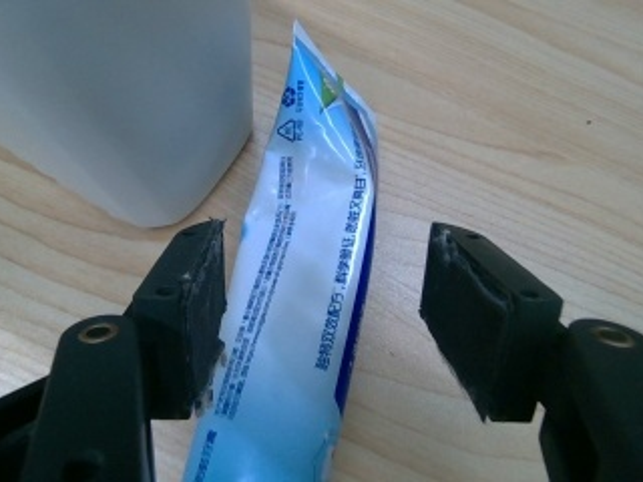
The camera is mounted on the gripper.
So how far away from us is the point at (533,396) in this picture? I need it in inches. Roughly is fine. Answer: 3
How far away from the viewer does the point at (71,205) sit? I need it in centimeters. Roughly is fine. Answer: 16
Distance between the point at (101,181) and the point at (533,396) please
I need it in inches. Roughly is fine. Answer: 4
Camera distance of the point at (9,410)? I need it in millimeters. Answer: 60
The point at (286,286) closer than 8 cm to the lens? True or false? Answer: false
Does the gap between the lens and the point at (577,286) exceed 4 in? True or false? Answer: true
